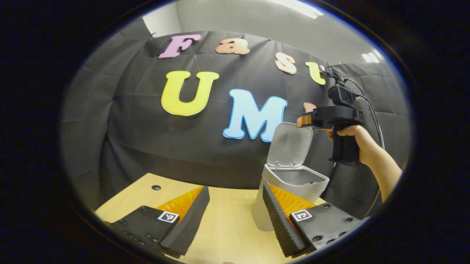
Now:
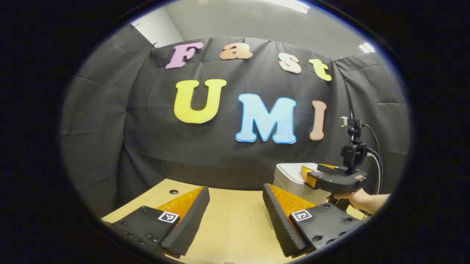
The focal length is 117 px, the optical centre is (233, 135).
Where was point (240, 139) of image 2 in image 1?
[227, 136]
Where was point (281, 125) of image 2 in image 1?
[270, 124]
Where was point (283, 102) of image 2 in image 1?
[274, 101]
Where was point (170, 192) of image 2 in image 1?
[152, 187]
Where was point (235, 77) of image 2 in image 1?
[228, 71]
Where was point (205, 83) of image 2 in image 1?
[197, 74]
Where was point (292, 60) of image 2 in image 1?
[289, 60]
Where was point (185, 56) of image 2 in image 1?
[180, 47]
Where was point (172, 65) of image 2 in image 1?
[166, 54]
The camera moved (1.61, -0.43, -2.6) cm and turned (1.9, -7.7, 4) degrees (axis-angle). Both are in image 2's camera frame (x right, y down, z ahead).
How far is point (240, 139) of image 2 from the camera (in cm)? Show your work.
In image 1: (227, 136)
Lens distortion: small
Corrected for the turn = (227, 136) rotated by (-1.9, 7.7, -4) degrees = (243, 140)
Disparity in x = 243 − 240 = 3 px, too small to triangulate
Depth by eye ≈ 69.5 cm
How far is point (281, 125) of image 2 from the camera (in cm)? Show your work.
In image 1: (270, 124)
Lens distortion: small
Corrected for the turn = (270, 124) rotated by (-1.9, 7.7, -4) degrees = (287, 124)
Disparity in x = 287 − 281 = 6 px, too small to triangulate
Depth by eye ≈ 68.7 cm
